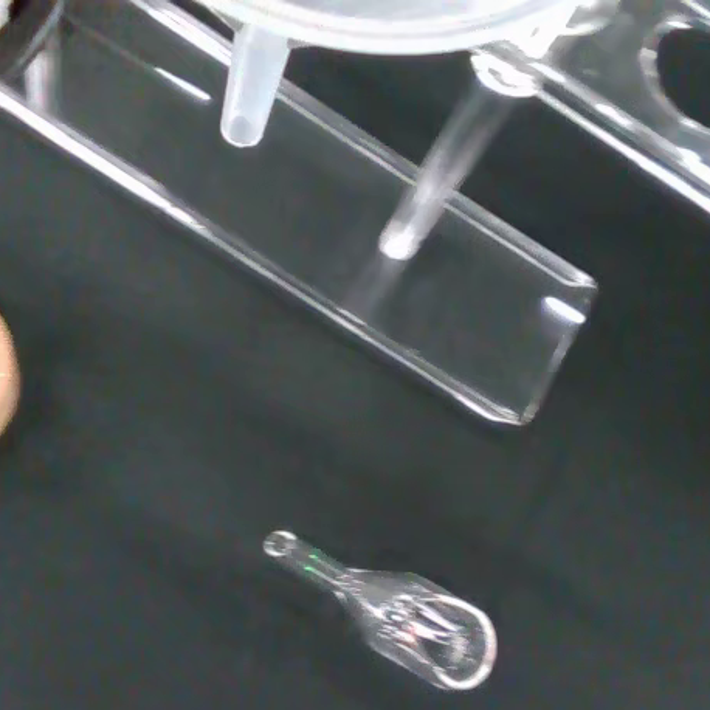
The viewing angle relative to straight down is 26 deg.
